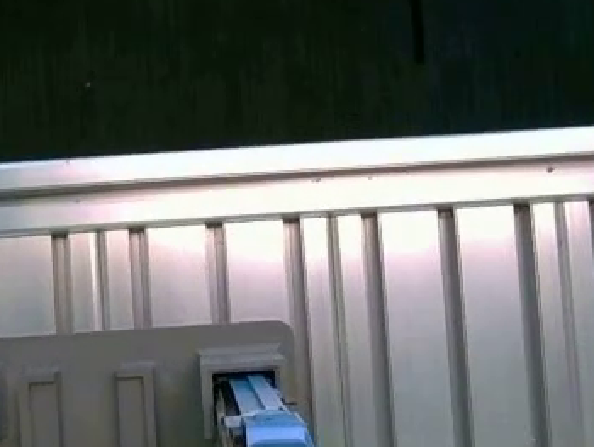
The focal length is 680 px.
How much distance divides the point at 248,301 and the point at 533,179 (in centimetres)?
16.1

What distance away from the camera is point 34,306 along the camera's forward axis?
0.325 meters

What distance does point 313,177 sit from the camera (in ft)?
1.155

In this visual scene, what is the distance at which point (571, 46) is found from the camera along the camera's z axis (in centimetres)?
127.8

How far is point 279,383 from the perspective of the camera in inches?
11.73

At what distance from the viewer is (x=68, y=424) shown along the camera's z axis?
31.3cm

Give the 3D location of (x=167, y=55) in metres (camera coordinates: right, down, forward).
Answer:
(-0.227, -0.292, 1.167)

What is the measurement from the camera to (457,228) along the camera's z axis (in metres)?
0.360

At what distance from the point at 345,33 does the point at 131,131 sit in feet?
1.352

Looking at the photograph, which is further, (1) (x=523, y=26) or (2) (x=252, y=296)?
(1) (x=523, y=26)

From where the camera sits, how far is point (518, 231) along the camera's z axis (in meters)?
0.366

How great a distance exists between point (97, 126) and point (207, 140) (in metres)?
0.192

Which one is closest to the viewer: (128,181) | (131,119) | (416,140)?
(128,181)

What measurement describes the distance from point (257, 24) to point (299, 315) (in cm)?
93.9

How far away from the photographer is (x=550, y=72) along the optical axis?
1267 millimetres

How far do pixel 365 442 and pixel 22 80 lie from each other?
100.4 centimetres

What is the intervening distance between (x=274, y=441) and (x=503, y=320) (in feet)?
0.682

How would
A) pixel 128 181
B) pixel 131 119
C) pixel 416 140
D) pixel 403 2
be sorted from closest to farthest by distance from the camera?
pixel 128 181
pixel 416 140
pixel 131 119
pixel 403 2

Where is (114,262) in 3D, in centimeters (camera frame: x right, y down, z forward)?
(-9.2, 2.0, 33.2)

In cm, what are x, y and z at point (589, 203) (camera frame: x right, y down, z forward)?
(15.1, -1.0, 37.2)

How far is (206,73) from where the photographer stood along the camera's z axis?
1.174 m

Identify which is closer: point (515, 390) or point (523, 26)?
point (515, 390)

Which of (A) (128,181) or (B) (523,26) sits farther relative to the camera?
(B) (523,26)
